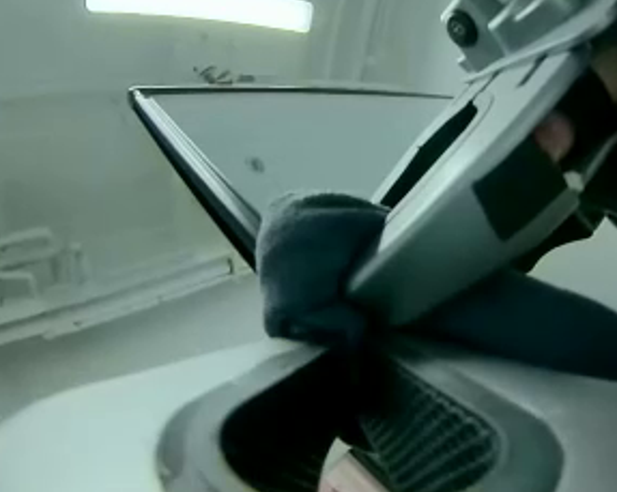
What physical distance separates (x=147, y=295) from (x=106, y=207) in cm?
69.2

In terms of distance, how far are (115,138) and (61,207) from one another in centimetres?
56.5

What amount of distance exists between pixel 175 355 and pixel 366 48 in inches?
100.91

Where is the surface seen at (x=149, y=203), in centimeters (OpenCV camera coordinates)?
(-112.4, -27.0, 219.7)

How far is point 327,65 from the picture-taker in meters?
2.239

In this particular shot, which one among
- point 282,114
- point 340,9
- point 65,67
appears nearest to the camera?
point 282,114

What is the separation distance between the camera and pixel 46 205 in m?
1.774

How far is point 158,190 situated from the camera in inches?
85.76

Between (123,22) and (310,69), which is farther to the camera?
(310,69)

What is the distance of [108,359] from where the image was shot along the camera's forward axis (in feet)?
5.682

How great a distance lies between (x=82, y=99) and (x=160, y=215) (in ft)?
3.169

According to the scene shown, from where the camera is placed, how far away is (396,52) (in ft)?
7.525

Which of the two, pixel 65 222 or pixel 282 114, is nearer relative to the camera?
pixel 282 114

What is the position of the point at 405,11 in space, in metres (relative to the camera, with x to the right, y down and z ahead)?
(0.754, -1.860, 2.082)

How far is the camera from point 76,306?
162.1 cm

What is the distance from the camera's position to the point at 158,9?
1.005 metres

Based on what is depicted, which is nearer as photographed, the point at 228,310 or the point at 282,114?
the point at 282,114

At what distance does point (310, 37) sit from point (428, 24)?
944 millimetres

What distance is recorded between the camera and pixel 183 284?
1981 mm

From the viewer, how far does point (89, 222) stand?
200.6 centimetres

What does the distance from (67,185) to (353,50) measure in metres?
2.242

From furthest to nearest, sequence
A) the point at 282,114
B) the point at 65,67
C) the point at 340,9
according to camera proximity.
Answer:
the point at 340,9 → the point at 65,67 → the point at 282,114

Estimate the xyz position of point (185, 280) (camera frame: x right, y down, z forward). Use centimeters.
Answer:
(-75.0, 22.5, 199.7)
